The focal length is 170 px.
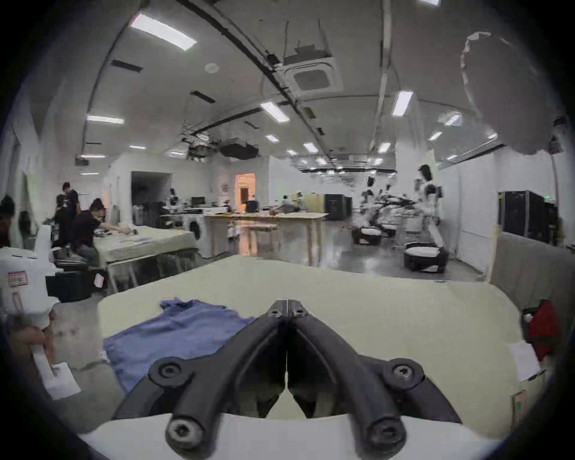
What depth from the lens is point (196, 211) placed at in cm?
258.6

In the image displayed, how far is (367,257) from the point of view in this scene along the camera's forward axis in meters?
2.75

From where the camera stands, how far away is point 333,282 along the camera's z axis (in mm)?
898

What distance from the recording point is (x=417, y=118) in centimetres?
381.4

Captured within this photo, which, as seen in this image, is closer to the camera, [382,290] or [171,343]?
[171,343]

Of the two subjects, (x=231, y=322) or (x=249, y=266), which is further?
(x=249, y=266)

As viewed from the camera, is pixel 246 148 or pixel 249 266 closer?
pixel 249 266

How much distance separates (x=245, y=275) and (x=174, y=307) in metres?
0.51

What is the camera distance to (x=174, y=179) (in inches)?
234.81

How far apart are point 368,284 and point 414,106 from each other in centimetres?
671.7

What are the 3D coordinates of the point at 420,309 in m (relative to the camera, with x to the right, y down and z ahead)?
(0.585, 0.345, 0.542)

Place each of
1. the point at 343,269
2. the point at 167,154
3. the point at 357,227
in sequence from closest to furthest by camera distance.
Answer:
1. the point at 343,269
2. the point at 357,227
3. the point at 167,154

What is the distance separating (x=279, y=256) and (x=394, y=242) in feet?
9.31

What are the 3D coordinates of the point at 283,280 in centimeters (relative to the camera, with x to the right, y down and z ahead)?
(-2.5, 28.4, 93.8)

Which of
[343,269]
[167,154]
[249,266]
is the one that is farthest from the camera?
[167,154]

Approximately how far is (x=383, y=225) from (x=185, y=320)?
481.2 centimetres

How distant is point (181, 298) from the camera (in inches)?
26.27

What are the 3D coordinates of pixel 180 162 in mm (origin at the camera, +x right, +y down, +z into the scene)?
(-4678, -2973, 6071)

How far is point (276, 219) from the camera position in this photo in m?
2.01

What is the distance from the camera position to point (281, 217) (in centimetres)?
196.6

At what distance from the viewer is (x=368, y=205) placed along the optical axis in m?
3.38

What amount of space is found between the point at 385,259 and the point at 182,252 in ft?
9.94

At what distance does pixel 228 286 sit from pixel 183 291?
245mm
